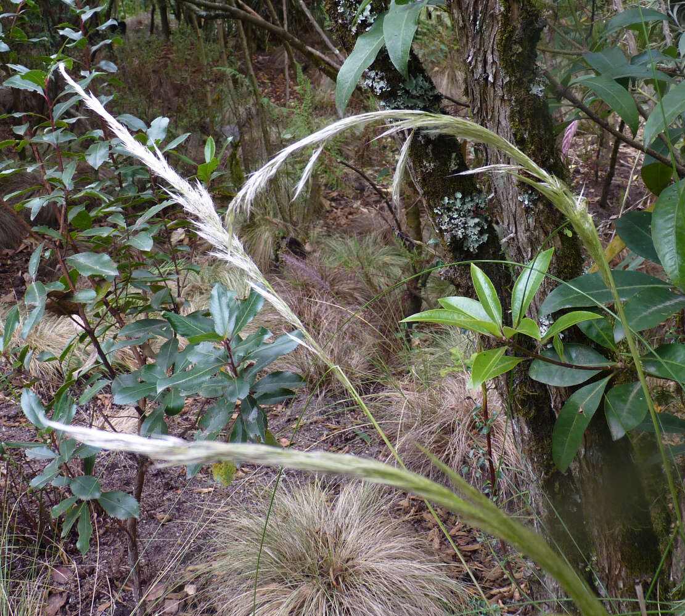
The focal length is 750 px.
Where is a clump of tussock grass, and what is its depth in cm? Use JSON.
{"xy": [451, 432], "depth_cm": 175.5}
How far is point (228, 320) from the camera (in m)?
1.084
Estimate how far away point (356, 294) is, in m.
2.418
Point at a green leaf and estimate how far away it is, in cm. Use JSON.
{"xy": [597, 289], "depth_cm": 85.5}
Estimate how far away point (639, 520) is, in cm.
98.3
